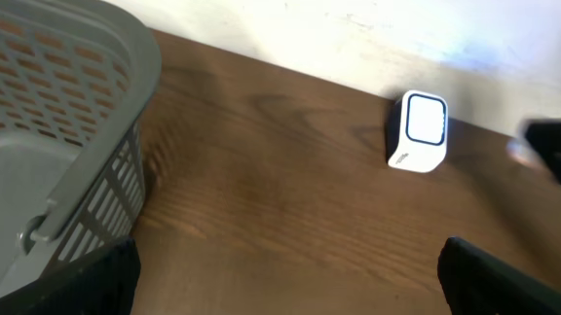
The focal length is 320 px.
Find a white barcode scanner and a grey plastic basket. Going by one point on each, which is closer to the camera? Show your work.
White barcode scanner: at (417, 121), depth ≈ 53.4 cm
Grey plastic basket: at (66, 57), depth ≈ 31.0 cm
Compare the depths: 31.0 < 53.4
Answer: grey plastic basket
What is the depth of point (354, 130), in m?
0.592
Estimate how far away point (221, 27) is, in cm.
58.5
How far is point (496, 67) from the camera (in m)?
0.536
